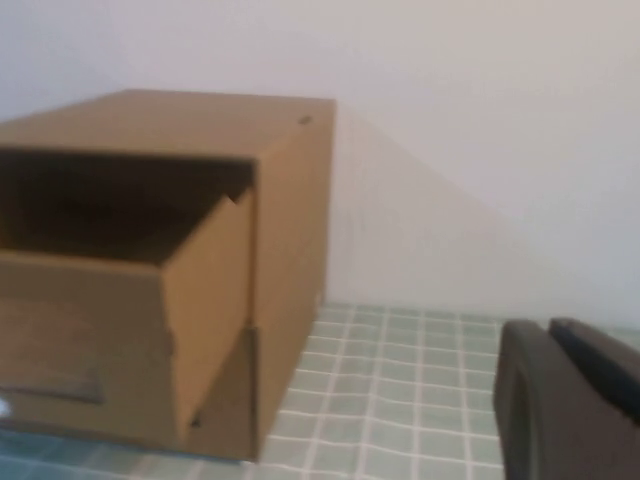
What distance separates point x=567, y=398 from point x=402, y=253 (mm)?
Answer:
732 millimeters
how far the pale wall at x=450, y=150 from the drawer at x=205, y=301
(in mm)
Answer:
454 millimeters
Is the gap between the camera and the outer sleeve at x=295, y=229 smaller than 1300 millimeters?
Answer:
yes
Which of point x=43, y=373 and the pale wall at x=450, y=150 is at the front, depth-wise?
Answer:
point x=43, y=373
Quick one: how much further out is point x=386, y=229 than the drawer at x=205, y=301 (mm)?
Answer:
415 millimeters
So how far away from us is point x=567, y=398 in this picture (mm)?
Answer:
84 millimeters
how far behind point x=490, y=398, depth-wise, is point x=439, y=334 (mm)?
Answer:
127 millimeters
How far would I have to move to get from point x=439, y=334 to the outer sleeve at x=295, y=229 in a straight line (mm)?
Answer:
277 millimeters
